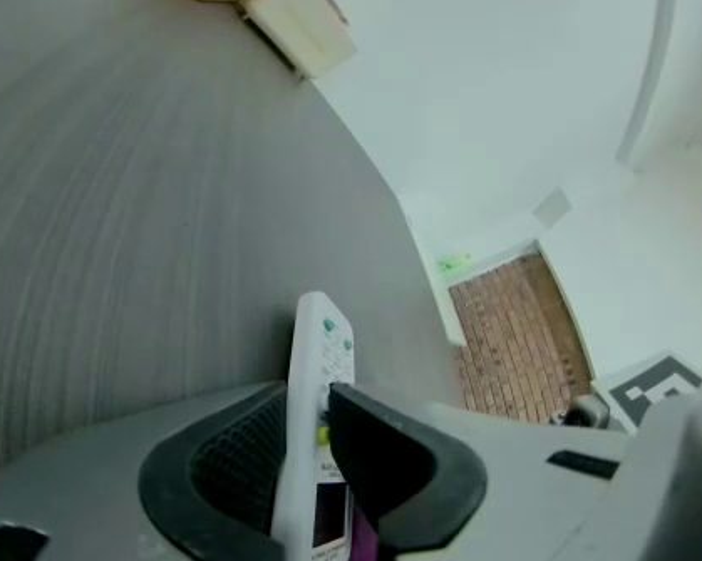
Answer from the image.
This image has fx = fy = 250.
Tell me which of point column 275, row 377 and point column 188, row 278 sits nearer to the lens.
point column 188, row 278
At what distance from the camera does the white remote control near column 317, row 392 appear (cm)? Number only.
10.7
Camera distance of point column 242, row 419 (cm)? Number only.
6.8
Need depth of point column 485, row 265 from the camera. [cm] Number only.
167.6
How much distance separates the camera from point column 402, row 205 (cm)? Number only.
110.2
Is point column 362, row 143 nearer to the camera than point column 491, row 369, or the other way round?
point column 362, row 143
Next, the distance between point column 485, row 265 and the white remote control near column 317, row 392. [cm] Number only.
182.8
